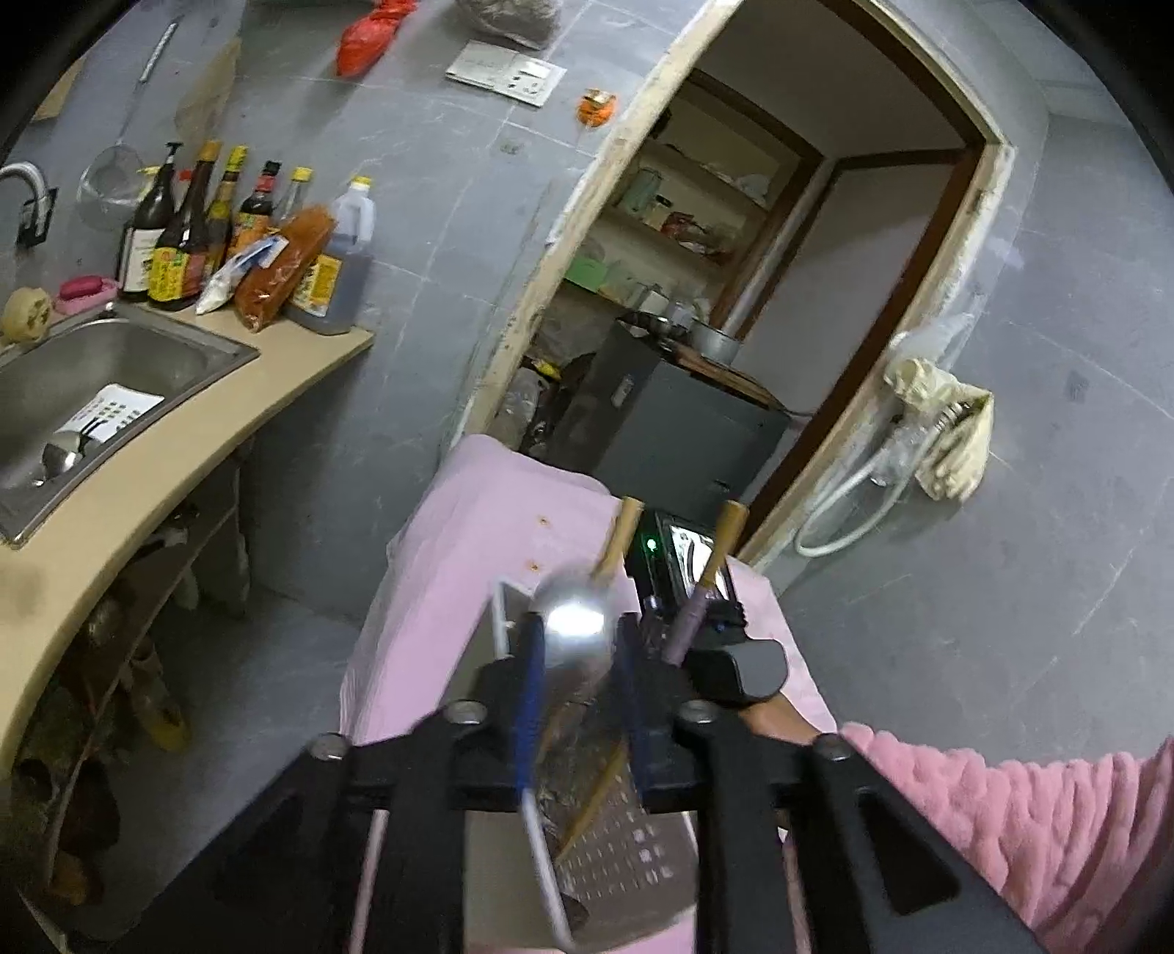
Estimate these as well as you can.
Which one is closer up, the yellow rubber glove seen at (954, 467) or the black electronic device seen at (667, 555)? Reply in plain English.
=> For the yellow rubber glove seen at (954, 467) versus the black electronic device seen at (667, 555), closer to the camera is the black electronic device.
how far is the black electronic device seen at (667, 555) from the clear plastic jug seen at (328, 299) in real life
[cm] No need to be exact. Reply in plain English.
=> The black electronic device seen at (667, 555) lies at a distance from the clear plastic jug seen at (328, 299) of about 63 cm.
